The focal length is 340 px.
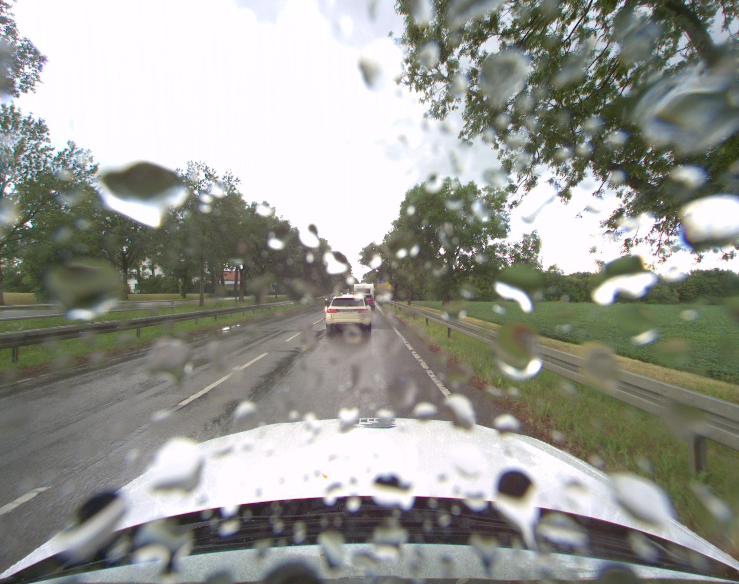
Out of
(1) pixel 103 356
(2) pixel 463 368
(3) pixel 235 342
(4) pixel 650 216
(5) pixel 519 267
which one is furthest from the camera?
(5) pixel 519 267

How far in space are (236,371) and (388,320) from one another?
41.1 feet

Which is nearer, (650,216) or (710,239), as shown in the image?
(650,216)

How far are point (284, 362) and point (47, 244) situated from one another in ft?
111

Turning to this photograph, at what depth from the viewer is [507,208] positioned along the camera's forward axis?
980cm

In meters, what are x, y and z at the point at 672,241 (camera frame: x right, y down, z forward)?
(8.07, -1.34, 9.22)

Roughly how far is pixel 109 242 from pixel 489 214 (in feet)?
113

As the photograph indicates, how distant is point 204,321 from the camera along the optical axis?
53.2 ft

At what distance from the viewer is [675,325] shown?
93.9ft

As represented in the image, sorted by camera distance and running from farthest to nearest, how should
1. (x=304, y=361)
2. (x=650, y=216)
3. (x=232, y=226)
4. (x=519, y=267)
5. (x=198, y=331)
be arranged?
(x=232, y=226) > (x=519, y=267) > (x=198, y=331) > (x=304, y=361) > (x=650, y=216)

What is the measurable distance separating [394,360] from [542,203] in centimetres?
621

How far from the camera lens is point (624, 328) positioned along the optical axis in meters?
25.6

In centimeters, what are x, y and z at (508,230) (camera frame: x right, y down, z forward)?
(976, -432, 2404)

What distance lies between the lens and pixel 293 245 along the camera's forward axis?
51034 mm

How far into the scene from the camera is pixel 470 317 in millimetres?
35060

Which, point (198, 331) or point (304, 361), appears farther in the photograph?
point (198, 331)

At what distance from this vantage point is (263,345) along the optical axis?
9.66m

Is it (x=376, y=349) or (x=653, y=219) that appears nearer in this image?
(x=653, y=219)

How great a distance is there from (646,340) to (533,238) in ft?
27.0

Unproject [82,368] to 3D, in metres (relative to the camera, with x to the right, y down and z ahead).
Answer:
(-6.13, 1.61, 7.09)

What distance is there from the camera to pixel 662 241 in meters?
9.02

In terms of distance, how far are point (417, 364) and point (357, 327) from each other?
6.06 meters

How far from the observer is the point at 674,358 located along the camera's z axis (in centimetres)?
1361
